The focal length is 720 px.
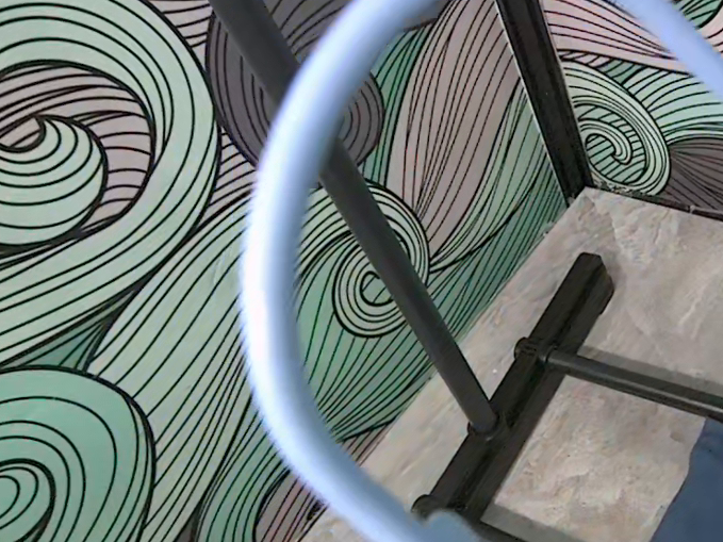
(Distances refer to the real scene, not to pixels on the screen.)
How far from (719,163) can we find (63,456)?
1.940ft

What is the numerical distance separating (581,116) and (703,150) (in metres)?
0.15

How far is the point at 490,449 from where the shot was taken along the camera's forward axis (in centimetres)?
59.5

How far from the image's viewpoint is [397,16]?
0.241 feet

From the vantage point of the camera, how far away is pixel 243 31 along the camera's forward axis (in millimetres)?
395

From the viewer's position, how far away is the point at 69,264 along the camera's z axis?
56.3 centimetres

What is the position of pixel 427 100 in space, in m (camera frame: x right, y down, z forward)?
(0.067, -0.149, 0.701)

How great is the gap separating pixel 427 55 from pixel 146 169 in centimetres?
25.7

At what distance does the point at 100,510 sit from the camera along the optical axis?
0.62m

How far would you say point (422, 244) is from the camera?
74.3 cm

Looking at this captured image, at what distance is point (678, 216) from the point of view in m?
0.70

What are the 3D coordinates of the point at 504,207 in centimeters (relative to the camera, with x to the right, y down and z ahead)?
(15.9, -6.8, 79.9)

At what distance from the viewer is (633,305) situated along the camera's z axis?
65.9cm

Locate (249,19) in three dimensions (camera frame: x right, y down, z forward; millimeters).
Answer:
(-46, -112, 393)

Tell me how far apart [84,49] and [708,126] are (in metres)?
0.50

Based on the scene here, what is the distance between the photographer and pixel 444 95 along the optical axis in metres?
0.71
